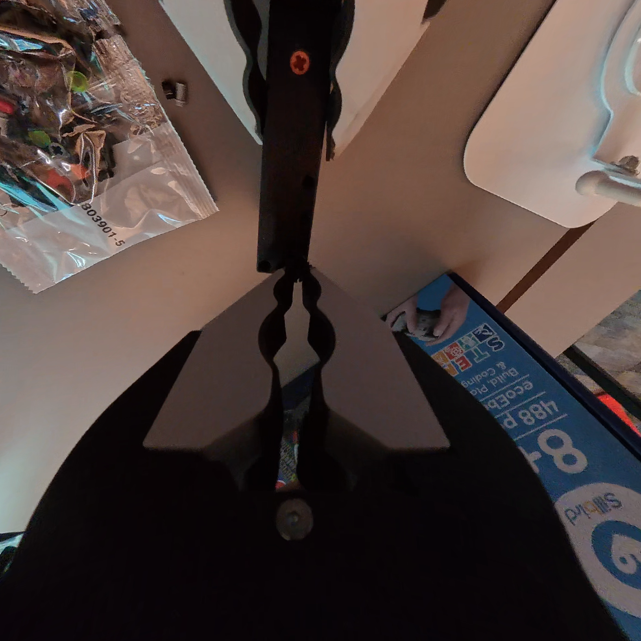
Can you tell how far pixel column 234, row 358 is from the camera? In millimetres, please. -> 84mm.
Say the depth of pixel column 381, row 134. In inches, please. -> 8in.
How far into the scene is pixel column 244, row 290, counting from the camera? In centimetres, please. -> 24cm.
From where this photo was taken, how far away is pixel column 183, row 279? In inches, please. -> 9in.
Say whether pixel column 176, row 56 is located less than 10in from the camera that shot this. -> Yes.
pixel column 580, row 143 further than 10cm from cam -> Yes.
